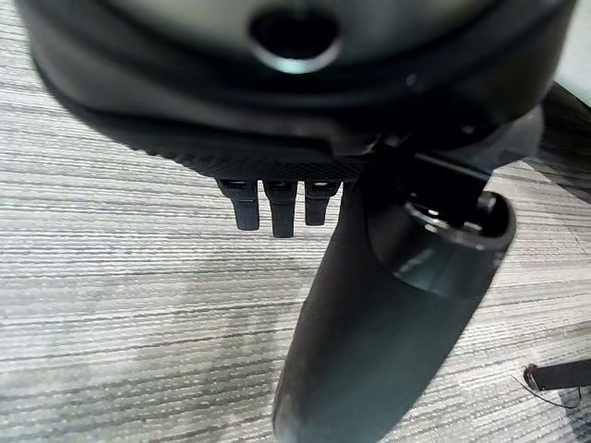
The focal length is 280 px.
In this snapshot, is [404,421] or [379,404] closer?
[379,404]

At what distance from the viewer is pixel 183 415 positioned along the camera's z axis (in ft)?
0.643

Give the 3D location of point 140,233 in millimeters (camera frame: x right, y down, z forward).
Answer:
(-147, 1, 244)

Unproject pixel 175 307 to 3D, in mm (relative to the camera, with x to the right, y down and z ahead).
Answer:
(-108, 61, 227)

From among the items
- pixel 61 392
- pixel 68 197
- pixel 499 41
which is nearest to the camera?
pixel 499 41

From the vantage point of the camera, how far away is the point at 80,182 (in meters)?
0.246

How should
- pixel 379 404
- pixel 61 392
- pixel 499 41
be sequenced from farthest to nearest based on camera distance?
pixel 61 392 > pixel 379 404 > pixel 499 41

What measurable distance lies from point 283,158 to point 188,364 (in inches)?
8.05

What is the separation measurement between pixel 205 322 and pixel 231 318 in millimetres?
21

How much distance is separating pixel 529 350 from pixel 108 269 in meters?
0.451

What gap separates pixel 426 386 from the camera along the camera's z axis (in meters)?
0.066

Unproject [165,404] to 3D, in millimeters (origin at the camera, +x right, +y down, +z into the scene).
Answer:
(-100, 120, 195)

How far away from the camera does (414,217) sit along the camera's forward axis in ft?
0.169

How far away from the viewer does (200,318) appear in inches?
9.05

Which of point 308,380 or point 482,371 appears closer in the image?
point 308,380

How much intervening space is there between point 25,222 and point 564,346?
1.922 feet

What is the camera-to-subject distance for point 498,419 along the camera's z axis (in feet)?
0.910

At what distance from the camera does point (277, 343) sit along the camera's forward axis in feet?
0.794

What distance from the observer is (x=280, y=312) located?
0.256 metres

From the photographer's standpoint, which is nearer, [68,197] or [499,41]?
[499,41]

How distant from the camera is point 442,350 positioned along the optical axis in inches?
2.38

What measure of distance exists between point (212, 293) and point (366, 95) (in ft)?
0.749

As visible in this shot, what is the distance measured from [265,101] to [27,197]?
279mm
